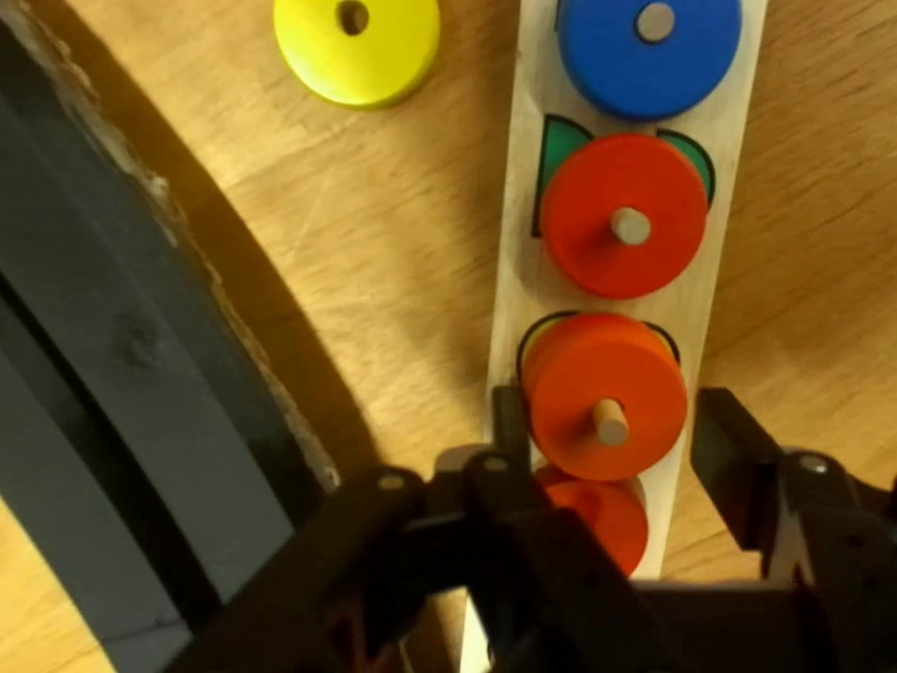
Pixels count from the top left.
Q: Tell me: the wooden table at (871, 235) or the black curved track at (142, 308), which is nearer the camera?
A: The black curved track
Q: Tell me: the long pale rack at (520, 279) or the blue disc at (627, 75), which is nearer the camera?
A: The blue disc
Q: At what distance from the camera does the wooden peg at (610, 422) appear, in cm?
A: 15.0 centimeters
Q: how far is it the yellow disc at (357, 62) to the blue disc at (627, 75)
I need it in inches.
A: 2.4 inches
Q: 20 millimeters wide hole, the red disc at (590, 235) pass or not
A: Nope
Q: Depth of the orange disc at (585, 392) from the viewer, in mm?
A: 156 millimeters
